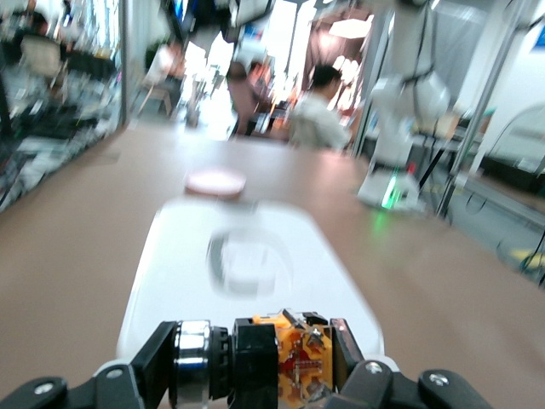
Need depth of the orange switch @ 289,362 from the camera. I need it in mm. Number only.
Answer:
125
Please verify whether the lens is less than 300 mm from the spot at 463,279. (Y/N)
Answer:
N.
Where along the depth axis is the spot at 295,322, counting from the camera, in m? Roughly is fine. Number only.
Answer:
0.13
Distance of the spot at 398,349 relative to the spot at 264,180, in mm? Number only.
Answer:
780
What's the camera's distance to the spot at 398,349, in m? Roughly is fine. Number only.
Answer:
0.51
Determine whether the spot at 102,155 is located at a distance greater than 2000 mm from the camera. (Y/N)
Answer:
N.
